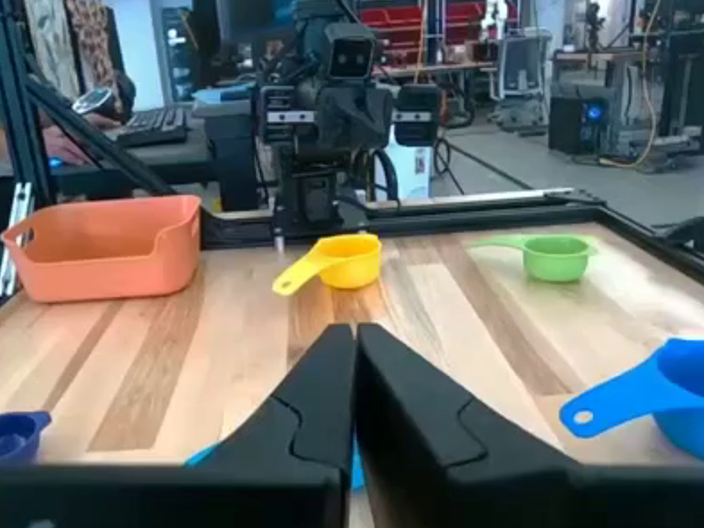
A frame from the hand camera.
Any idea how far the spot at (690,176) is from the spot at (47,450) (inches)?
196.8 in
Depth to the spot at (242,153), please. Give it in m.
1.141 m
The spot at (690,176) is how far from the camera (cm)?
451.1 cm
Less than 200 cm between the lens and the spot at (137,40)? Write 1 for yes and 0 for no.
0
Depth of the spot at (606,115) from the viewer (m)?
5.128 m
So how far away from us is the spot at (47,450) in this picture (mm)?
379 mm
